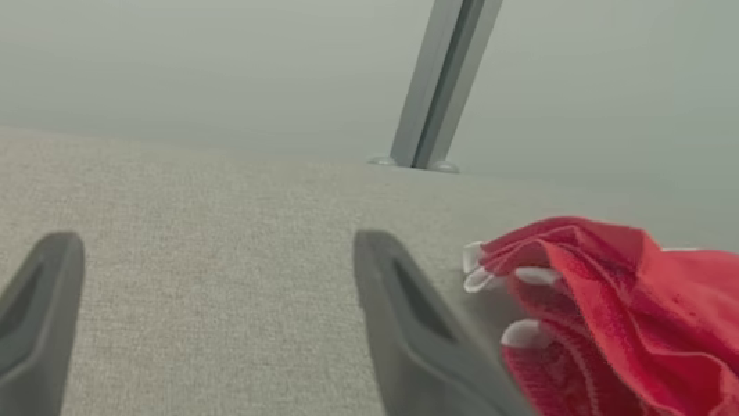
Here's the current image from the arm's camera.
**What is the Euclidean distance between point (674, 300) and point (169, 68)? In cm, please. Just the number.**
56.8

**Distance from camera to point (592, 203): does it exceed 40 cm? (yes/no)**
yes

**What's the camera's distance to point (506, 83)? In cm, please. Just the number.**
79.2

**depth from camera for point (638, 294)
In cm, please. Just the number.**
24.5

**depth from camera for point (169, 68)
In cm, please. Just the number.**
68.9

**I need to know: is point (467, 264) over 20 cm from the camera? (yes/no)**
yes

